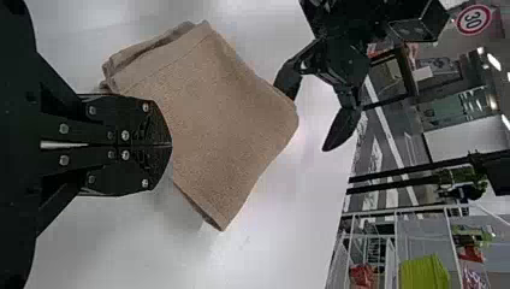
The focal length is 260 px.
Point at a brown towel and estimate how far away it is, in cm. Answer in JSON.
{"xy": [231, 116], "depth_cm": 31.5}
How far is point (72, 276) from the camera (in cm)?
19.1
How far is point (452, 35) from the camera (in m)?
5.404
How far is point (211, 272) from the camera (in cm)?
28.6
